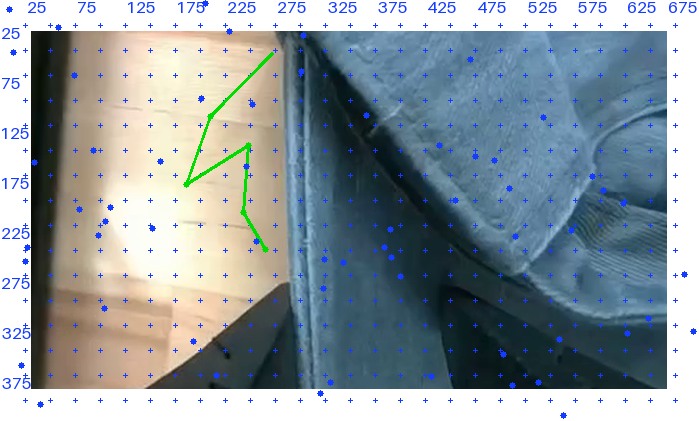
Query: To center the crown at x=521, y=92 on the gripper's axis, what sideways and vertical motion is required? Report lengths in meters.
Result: right: 0.026 m, up: 0.049 m
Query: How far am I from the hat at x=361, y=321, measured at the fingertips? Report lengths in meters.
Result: about 0.008 m
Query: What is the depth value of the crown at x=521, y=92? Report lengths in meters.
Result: about 0.091 m
